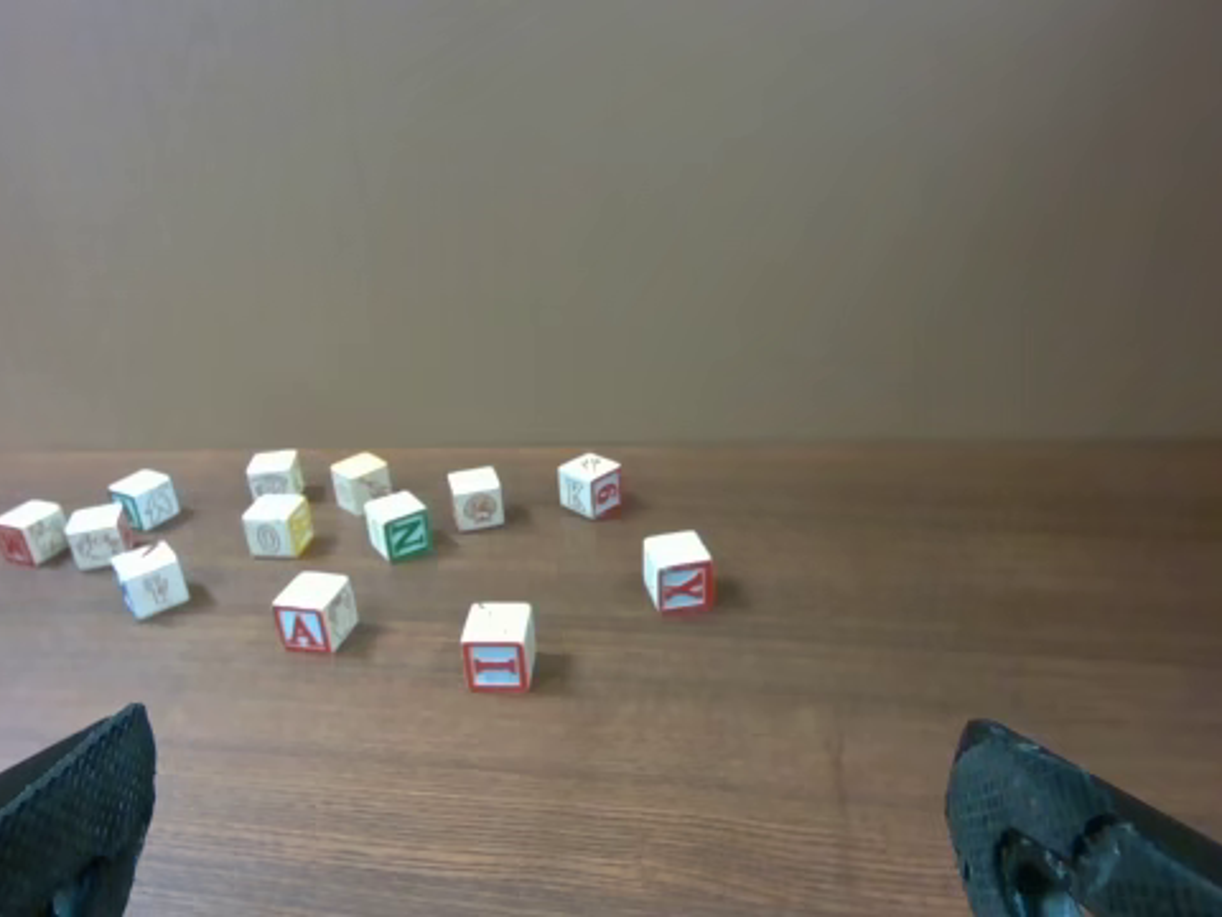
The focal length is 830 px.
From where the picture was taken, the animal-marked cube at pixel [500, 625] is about 384 millimetres away.
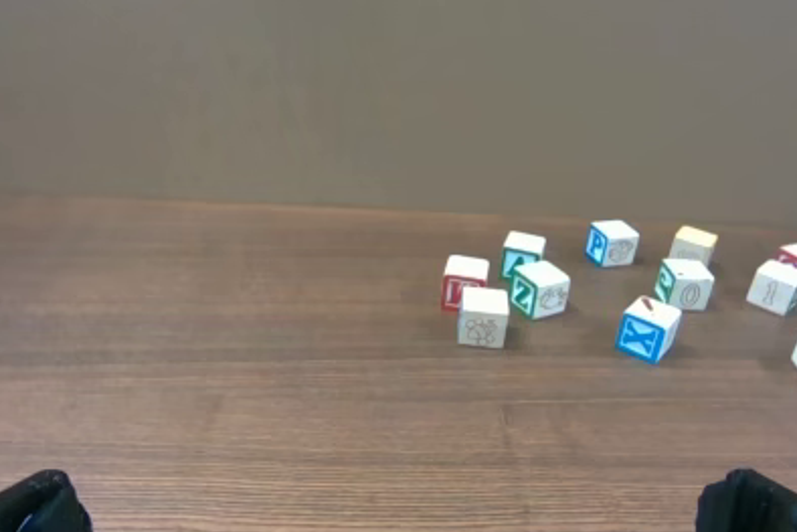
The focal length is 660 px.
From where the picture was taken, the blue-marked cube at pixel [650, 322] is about 428 millimetres away.
